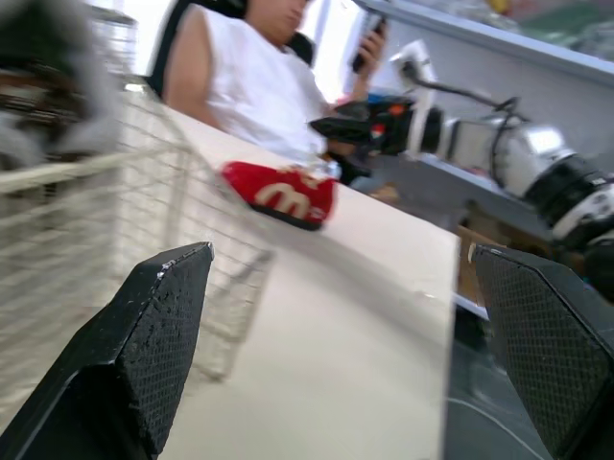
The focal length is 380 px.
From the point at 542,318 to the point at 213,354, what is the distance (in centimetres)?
22.3

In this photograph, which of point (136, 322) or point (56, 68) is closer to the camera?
point (136, 322)

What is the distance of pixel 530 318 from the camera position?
0.076 meters

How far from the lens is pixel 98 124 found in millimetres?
145

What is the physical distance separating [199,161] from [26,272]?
95 mm

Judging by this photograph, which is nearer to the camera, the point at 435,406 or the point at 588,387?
the point at 588,387

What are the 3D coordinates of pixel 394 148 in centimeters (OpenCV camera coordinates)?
(9.7, -8.8, 42.6)

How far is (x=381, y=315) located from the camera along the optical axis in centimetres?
37.8

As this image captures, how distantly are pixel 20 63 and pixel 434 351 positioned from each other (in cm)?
36.1

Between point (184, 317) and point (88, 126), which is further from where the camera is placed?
point (88, 126)

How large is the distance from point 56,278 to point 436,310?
14.42 inches

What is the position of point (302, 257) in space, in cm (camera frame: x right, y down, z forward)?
(-0.7, 3.5, 42.8)

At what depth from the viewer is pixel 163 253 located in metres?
0.085

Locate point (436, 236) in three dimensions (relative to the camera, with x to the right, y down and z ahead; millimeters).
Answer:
(216, 17, 635)

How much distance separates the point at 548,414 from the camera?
7.0 cm

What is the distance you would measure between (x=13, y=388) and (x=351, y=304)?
0.270 metres

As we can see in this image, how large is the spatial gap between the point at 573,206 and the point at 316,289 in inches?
9.96

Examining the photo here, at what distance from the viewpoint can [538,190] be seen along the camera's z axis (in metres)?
0.365

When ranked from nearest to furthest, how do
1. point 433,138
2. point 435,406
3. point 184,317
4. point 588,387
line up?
point 588,387, point 184,317, point 435,406, point 433,138

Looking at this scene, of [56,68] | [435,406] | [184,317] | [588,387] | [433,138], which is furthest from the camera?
[433,138]

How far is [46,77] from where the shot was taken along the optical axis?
0.431 feet

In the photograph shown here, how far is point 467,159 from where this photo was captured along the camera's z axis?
41.4 cm

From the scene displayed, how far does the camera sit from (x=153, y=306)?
0.067m
